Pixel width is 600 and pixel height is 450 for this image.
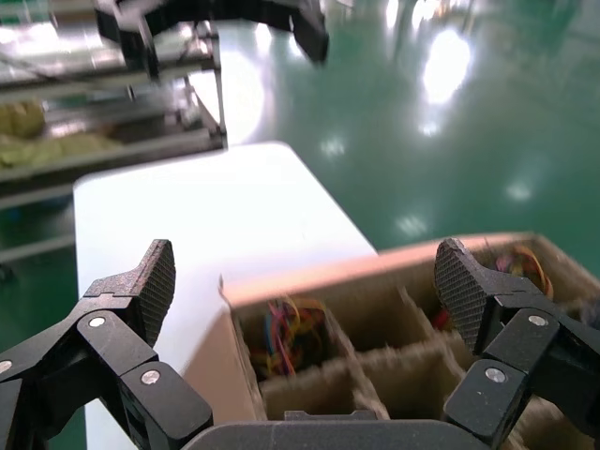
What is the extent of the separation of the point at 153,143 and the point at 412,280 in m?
1.315

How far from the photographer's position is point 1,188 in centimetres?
139.4

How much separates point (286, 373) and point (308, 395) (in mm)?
29

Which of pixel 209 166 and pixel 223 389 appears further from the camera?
pixel 209 166

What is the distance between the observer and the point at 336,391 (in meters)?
0.386

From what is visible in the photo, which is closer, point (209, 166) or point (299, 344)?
point (299, 344)

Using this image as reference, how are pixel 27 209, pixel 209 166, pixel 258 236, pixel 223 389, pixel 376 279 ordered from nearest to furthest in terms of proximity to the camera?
1. pixel 223 389
2. pixel 376 279
3. pixel 258 236
4. pixel 209 166
5. pixel 27 209

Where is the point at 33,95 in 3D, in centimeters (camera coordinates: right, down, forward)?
(-85.9, -41.9, 126.3)

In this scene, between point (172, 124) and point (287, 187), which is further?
point (172, 124)

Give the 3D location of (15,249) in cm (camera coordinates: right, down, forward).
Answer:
(-118.8, 10.3, 162.6)

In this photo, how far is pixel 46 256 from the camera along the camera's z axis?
1734 mm

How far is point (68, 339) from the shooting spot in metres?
0.096

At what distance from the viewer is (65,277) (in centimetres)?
165.4

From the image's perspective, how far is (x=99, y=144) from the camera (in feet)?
4.884

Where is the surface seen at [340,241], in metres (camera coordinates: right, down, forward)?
(0.081, 0.033, 0.834)

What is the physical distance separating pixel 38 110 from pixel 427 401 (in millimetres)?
1772

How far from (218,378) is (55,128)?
1643 mm

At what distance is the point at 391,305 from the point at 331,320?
0.320ft

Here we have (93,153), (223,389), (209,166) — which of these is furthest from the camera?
(93,153)

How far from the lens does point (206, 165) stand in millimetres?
1010

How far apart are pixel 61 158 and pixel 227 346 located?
1.353 m

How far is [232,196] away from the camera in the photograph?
36.22 inches

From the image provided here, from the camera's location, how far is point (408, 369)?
404 mm
